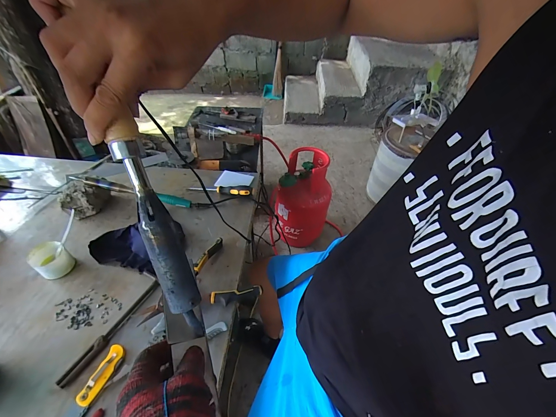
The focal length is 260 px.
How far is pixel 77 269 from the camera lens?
603 millimetres

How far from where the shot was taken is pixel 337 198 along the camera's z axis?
1.96m

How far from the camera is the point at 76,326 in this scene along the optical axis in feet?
1.67

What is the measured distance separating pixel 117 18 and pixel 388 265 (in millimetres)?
356

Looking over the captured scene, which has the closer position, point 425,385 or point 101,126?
point 101,126

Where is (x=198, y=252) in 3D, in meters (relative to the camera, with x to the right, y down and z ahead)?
(-0.194, 0.107, 0.647)

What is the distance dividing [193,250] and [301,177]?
2.503ft

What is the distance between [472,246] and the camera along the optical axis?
23.9cm

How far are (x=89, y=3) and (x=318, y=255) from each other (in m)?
0.56

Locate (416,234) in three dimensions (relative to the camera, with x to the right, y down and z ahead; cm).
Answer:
(15.3, 2.9, 29.0)

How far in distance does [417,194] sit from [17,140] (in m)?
2.01

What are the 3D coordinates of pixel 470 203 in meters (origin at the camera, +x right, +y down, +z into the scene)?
(0.166, -0.004, 0.228)

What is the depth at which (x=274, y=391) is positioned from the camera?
0.47 m

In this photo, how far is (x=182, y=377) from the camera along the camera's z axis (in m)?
0.22

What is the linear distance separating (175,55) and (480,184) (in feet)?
0.89

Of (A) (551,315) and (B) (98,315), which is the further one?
(B) (98,315)

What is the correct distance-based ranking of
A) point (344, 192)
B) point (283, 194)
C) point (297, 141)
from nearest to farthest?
1. point (283, 194)
2. point (344, 192)
3. point (297, 141)

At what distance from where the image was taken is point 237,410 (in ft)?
3.41

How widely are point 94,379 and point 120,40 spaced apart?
0.51 m

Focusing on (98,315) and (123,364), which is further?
(98,315)

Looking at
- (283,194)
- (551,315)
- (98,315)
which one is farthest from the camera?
(283,194)

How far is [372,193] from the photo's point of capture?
1.87m

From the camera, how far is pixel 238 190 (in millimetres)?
769
